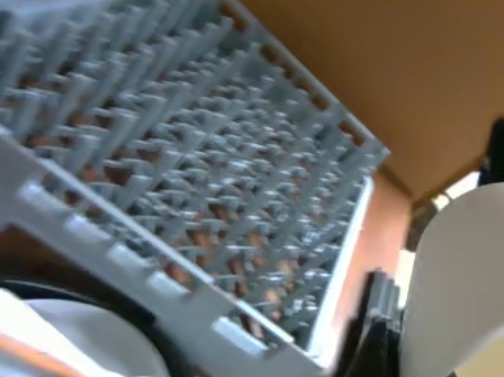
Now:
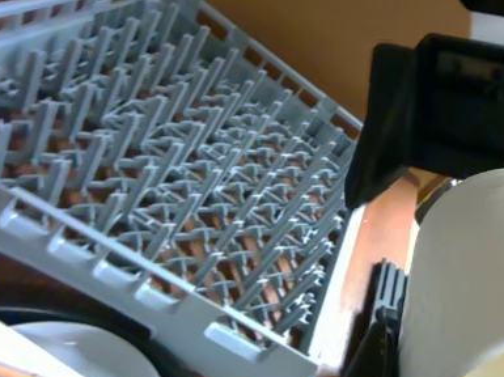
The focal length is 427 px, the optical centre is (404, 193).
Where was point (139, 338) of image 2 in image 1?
[146, 325]
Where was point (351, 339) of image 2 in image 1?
[345, 345]
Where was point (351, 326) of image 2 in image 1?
[345, 333]
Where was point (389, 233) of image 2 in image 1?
[383, 243]
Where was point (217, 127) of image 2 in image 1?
[230, 119]
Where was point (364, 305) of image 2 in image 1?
[358, 313]
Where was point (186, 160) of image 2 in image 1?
[198, 148]
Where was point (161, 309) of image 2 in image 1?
[173, 298]
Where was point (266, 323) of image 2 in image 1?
[272, 322]
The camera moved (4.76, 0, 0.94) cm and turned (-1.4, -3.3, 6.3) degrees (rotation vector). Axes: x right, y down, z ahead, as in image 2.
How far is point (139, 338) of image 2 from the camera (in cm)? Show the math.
Match in image 1: (146, 325)
Lens distortion: small
Corrected for the turn = (146, 325) rotated by (1.4, 3.3, -6.3) degrees = (195, 335)
Disparity in x = 195 - 139 = 56 px
Pixels from centre = 195 - 404 = -209 px
Depth = (focal length · move right - pixels from centre · move ahead) / disparity = (427 · 4.76 - (-209) · 0.94) / 56 = (2032.52 - (-196.46)) / 56 = 2228.98 / 56 = 39.8 cm
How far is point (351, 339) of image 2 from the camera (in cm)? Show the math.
Match in image 1: (345, 345)
Lens distortion: small
Corrected for the turn = (345, 345) rotated by (1.4, 3.3, -6.3) degrees = (386, 337)
Disparity in x = 386 - 351 = 35 px
Pixels from centre = 386 - 404 = -18 px
Depth = (focal length · move right - pixels from centre · move ahead) / disparity = (427 · 4.76 - (-18) · 0.94) / 35 = (2032.52 - (-16.92)) / 35 = 2049.44 / 35 = 58.6 cm
